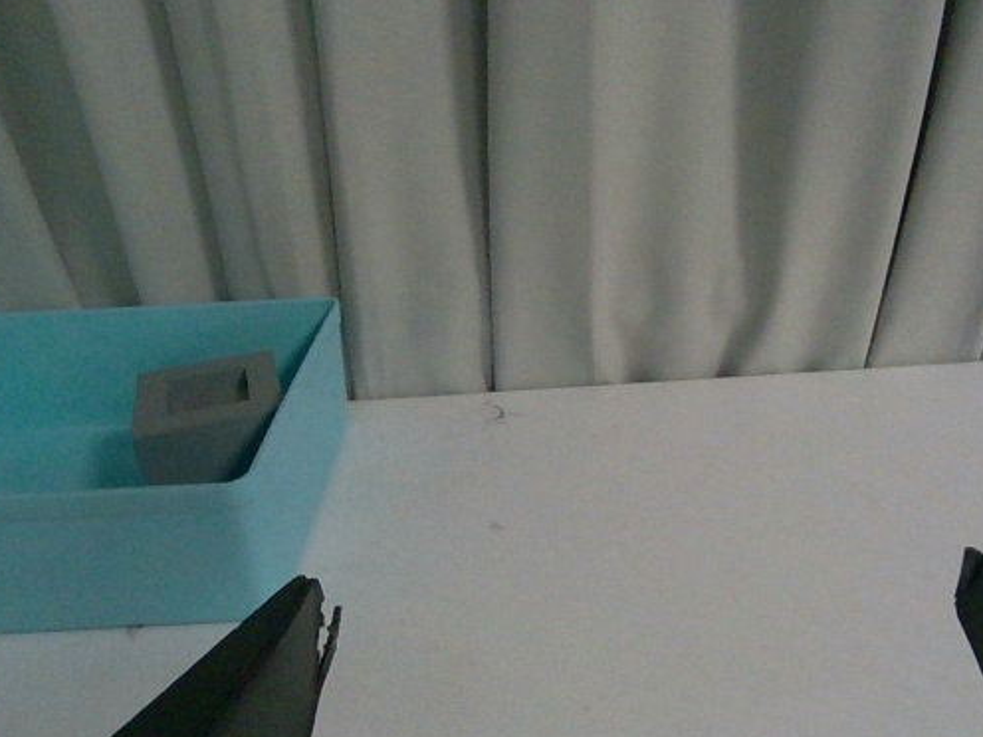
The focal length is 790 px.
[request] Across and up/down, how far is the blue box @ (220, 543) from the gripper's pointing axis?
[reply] Move the gripper 0.183 meters to the left and 0.205 meters down.
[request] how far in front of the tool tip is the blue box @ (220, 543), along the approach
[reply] Roughly 0.251 meters ahead of the tips.
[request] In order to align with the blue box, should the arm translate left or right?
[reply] Left!
